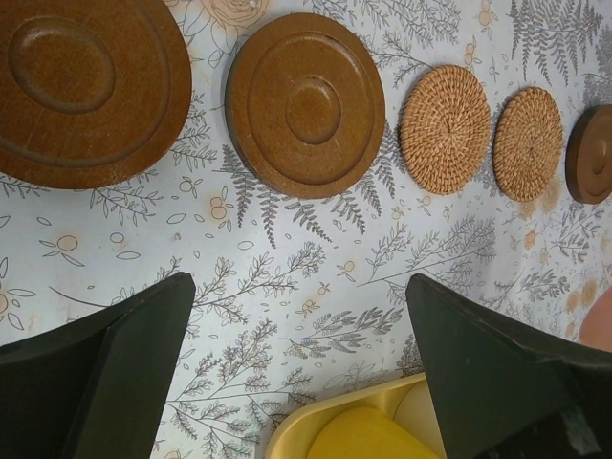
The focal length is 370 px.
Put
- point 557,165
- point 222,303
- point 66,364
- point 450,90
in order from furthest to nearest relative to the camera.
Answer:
1. point 557,165
2. point 450,90
3. point 222,303
4. point 66,364

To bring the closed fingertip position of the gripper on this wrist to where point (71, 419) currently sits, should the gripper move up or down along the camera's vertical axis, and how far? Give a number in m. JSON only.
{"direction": "down", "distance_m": 0.018}

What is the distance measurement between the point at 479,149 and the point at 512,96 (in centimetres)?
7.0

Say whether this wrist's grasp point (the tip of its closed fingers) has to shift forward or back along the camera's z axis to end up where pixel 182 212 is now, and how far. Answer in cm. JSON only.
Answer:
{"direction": "forward", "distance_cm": 5.9}

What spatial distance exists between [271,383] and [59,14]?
0.237m

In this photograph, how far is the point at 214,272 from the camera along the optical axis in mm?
224

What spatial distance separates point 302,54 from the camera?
0.218m

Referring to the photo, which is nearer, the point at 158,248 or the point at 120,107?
the point at 120,107

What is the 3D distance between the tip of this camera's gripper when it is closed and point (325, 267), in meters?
0.115

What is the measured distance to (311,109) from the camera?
0.232 metres

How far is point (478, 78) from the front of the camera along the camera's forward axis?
0.308 meters

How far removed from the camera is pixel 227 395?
0.793 feet

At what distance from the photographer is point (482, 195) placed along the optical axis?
336 mm

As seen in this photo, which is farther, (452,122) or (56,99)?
(452,122)

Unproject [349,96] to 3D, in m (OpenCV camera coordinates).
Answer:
(0.026, -0.090, 0.240)

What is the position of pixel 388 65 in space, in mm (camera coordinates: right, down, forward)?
(57, -120, 261)

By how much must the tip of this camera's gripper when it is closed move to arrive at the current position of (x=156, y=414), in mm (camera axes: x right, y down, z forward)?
(-44, 37, -35)

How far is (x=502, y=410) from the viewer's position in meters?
0.079

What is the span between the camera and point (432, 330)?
0.122m

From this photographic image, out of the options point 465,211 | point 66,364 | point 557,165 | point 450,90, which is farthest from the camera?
point 557,165

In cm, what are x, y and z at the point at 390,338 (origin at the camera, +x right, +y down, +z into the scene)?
(6.8, 8.6, 30.8)

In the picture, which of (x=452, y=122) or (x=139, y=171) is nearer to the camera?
(x=139, y=171)

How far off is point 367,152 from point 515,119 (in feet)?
0.574

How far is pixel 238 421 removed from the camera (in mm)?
250

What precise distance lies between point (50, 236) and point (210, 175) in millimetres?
85
